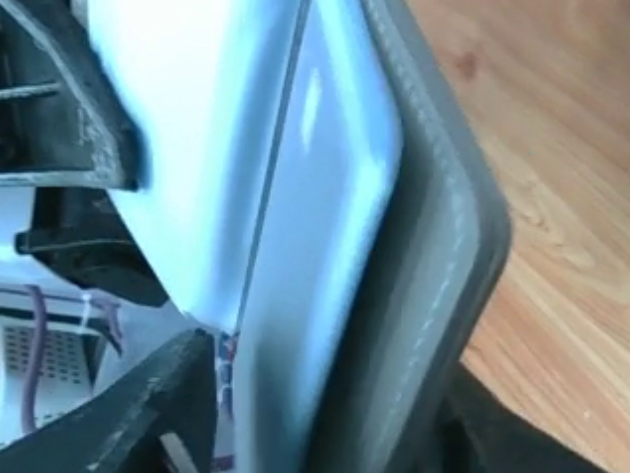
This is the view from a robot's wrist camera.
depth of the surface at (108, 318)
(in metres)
0.874 metres
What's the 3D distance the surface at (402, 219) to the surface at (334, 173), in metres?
0.011 metres
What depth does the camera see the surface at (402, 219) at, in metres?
0.090 metres
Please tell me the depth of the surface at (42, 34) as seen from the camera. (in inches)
7.9 inches
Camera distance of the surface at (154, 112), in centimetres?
17.5 centimetres
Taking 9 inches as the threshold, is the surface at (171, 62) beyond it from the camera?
no
